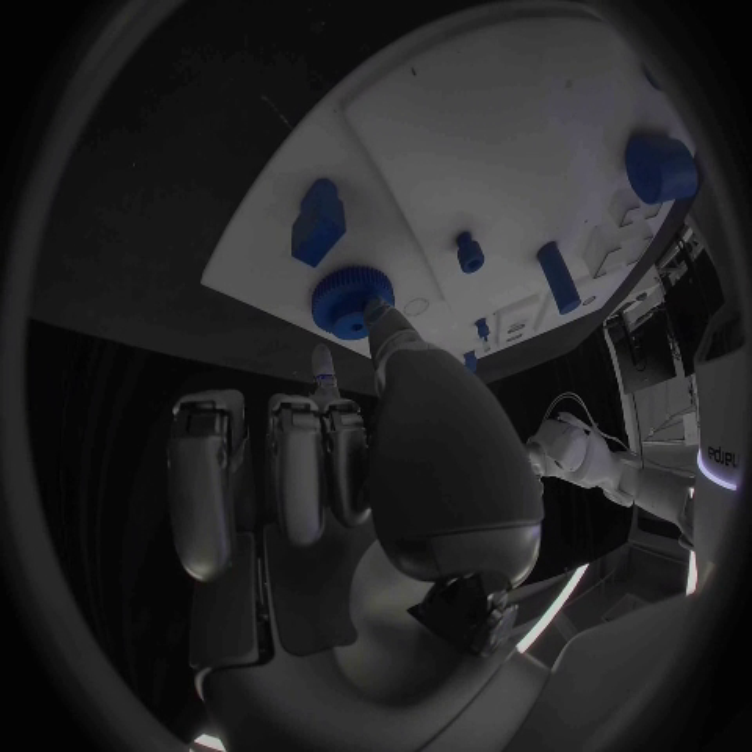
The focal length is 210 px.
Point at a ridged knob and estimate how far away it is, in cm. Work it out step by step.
Location: (353, 296)
Edges: (325, 330), (375, 269)
Size in pixels = sqrt((375 - 325)^2 + (330 - 269)^2) = 79 px
True size ≈ 5.1 cm
Depth = focal length * true size / size in pixels = 210 * 5.1 / 79 = 13.6 cm
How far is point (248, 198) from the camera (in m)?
0.07
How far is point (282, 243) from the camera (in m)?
0.10
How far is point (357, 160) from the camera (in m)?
0.07
